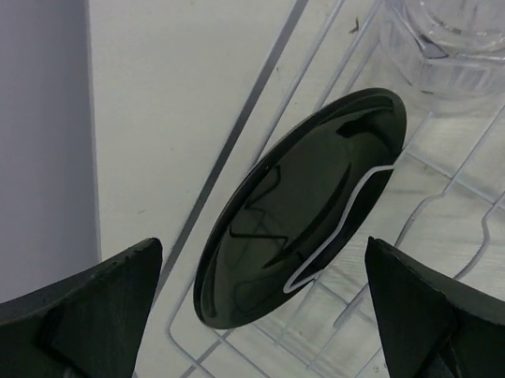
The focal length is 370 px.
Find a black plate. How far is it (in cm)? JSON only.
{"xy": [257, 216], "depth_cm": 14.6}
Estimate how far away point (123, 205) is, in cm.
33.7
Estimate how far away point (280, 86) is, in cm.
26.8
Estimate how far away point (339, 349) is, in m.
0.28
